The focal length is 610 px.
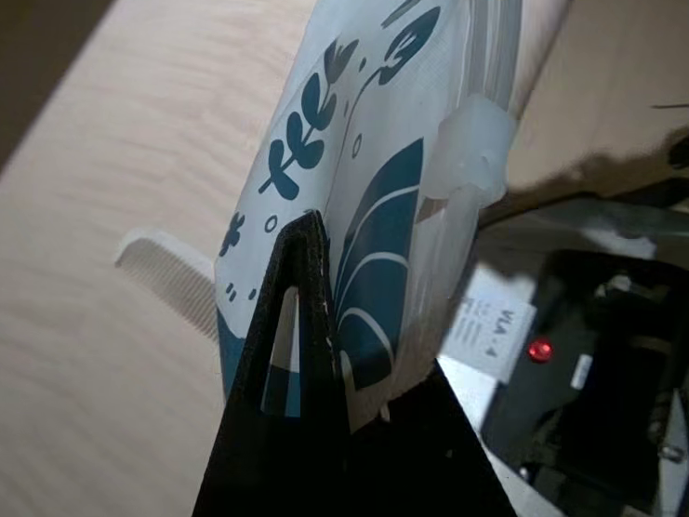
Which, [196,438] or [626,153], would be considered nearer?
[196,438]

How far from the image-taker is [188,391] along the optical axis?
237mm

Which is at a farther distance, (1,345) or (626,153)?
(626,153)

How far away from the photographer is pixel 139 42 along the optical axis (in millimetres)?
290

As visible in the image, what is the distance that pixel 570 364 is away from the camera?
0.705 meters

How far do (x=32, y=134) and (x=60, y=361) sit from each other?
11.2cm

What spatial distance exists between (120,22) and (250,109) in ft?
0.284

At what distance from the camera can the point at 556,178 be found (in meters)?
1.105

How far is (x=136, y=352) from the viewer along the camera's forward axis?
242 mm

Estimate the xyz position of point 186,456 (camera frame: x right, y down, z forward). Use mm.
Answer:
(-61, 76, 231)

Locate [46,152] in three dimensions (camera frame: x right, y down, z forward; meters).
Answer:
(-0.140, -0.050, 0.273)

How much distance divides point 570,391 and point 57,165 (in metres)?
0.598

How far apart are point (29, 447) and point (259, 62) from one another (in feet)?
0.644

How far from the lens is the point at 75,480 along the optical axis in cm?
23.0

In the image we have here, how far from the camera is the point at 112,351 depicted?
0.243 m

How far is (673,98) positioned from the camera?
1.110m

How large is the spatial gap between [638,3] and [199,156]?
3.765ft

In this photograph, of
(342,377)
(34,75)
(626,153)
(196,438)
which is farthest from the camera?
(626,153)

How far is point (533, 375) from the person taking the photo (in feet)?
2.286

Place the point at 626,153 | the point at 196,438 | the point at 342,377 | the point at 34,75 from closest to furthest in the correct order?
the point at 342,377 < the point at 196,438 < the point at 34,75 < the point at 626,153

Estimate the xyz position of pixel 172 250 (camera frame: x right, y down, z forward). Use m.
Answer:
(-0.073, -0.003, 0.254)

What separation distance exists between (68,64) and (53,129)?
0.120ft

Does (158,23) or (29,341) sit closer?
(29,341)
